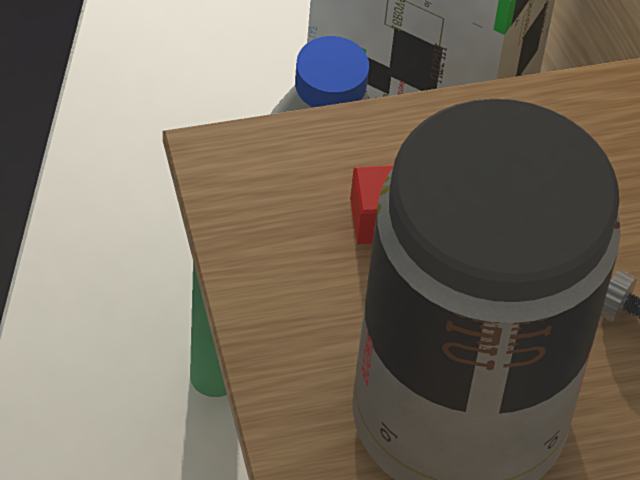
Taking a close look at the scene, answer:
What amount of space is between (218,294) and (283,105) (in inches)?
5.20

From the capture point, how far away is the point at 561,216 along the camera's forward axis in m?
0.770

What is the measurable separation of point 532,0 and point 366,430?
26.6cm

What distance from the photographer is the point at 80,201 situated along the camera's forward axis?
113.6cm

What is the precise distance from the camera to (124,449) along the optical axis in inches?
41.72

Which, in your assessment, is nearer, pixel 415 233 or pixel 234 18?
pixel 415 233

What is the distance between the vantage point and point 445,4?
3.416 feet

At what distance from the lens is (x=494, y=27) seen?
3.397 feet

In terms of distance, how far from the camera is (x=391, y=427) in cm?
84.5

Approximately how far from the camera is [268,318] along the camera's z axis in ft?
2.994

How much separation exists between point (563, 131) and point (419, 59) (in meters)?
0.293

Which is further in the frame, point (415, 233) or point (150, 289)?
point (150, 289)

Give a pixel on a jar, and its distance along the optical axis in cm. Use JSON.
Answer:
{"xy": [484, 293], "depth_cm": 76.3}

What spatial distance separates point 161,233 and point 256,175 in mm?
184

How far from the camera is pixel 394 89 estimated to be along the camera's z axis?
110.2 cm

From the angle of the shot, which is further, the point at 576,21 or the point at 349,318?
the point at 576,21

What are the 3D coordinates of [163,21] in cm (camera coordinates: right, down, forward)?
(-7.8, -10.8, 120.3)

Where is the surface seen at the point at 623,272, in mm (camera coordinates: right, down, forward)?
(114, 12, 915)
